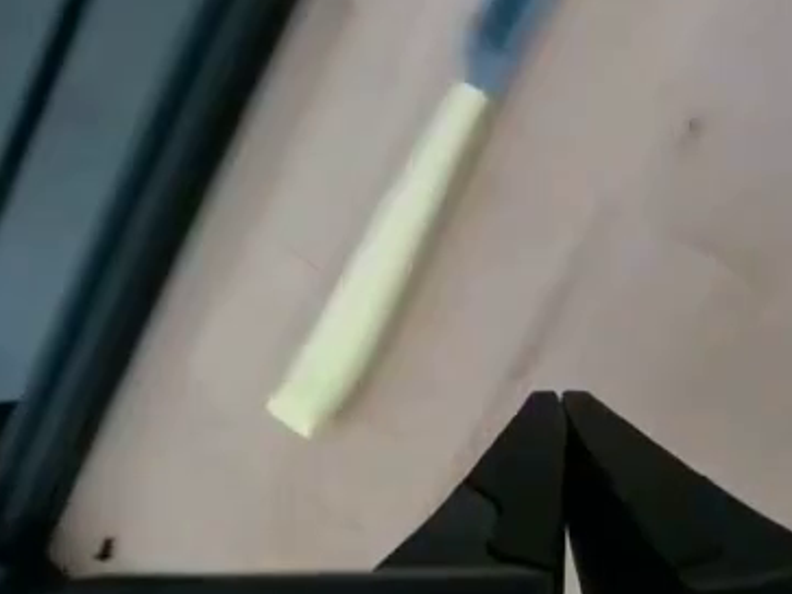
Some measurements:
1. To tow the yellow-handled knife seen at column 334, row 359 farther from the blade seen at column 518, row 3, which way should the robot drag it, right or left? Format: JSON
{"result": "left"}
2. Suppose the image is rotated so its left edge becomes the top edge. Would the yellow-handled knife seen at column 334, row 359 be above or below the blade seen at column 518, row 3? Format: JSON
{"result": "above"}
